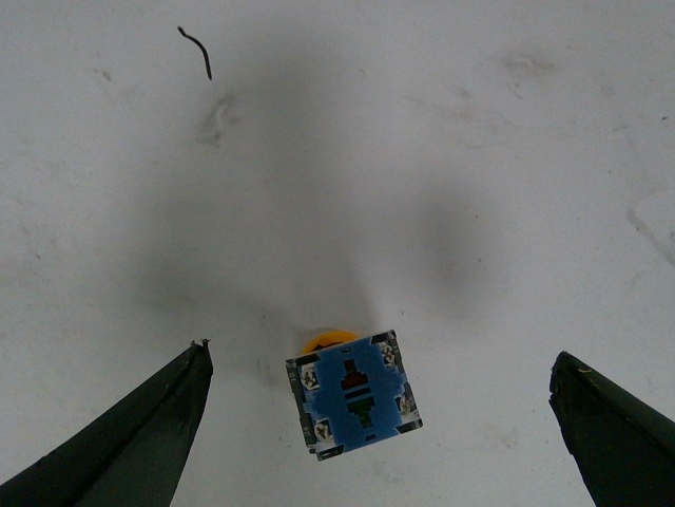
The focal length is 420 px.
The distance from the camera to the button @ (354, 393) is 4.8 inches.
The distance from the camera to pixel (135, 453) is 2.8 inches.
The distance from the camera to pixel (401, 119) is 8.6 inches.
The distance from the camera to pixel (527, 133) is 8.8 inches.
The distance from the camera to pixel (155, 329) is 7.3 inches.
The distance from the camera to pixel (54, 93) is 8.0 inches.
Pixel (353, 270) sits 7.9 inches from the camera.
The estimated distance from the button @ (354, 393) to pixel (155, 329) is 4.3 inches.
